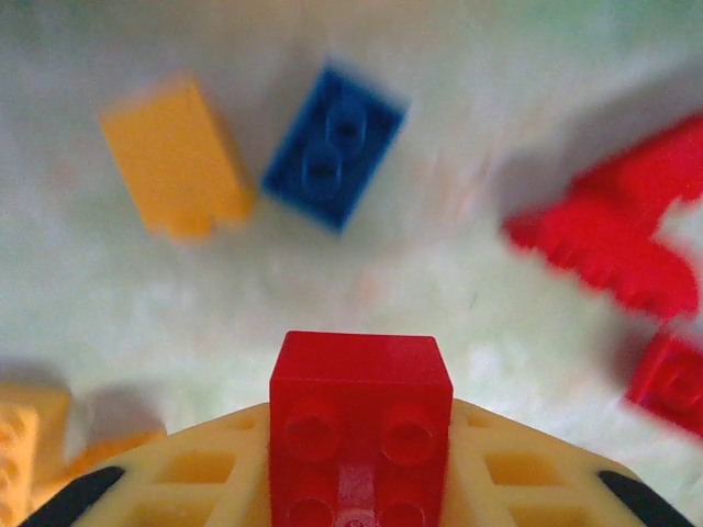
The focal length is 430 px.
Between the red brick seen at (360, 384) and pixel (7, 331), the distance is 6.4in.
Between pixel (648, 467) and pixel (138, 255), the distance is 8.8in.
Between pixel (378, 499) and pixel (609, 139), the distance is 6.4in.
